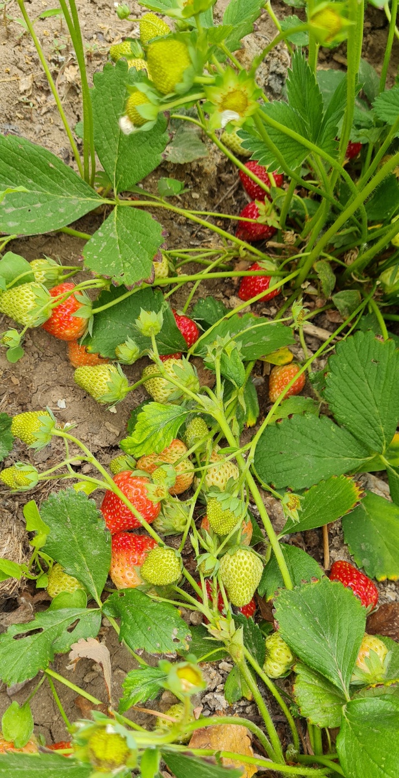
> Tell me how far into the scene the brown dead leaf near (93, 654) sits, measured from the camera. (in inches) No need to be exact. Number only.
14
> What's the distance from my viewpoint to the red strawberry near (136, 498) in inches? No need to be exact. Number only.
14
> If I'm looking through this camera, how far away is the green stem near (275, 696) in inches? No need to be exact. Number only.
14
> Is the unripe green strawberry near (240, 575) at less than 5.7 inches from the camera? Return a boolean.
False
